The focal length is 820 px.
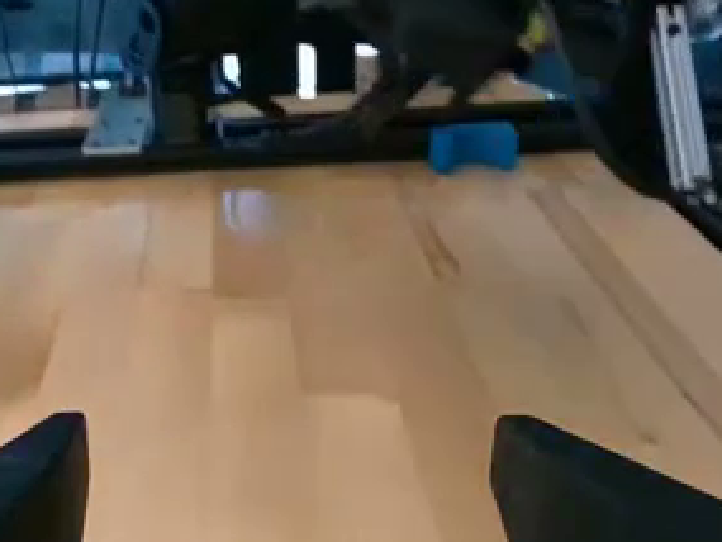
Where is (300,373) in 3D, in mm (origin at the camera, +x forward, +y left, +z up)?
(443, 34, -55)

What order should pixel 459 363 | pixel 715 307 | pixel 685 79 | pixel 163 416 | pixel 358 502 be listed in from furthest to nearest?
pixel 685 79
pixel 715 307
pixel 459 363
pixel 163 416
pixel 358 502

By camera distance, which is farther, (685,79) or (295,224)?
(685,79)

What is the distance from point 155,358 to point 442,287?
0.606ft

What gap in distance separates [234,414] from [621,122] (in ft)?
1.481

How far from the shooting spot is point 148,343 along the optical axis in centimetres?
45.9

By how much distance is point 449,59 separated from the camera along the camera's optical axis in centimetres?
45.2

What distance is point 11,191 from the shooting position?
632 millimetres

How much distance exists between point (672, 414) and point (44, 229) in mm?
421

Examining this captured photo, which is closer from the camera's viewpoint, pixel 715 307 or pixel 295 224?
pixel 715 307

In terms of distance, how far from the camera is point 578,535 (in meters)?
0.090

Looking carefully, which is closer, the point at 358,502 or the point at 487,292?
the point at 358,502

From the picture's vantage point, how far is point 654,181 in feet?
2.251

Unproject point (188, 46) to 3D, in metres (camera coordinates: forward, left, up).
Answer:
(0.624, 0.133, 0.172)

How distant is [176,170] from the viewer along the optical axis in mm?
668

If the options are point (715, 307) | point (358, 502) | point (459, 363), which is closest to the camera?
point (358, 502)

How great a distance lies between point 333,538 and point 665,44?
1.617 ft

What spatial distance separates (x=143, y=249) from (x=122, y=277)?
0.131 ft

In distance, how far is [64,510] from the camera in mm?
86

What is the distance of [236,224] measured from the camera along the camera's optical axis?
1.937 feet

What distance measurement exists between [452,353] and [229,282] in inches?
5.87

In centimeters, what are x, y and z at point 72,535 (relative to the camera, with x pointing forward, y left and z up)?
(9.0, 3.4, -3.1)

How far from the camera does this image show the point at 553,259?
0.562m
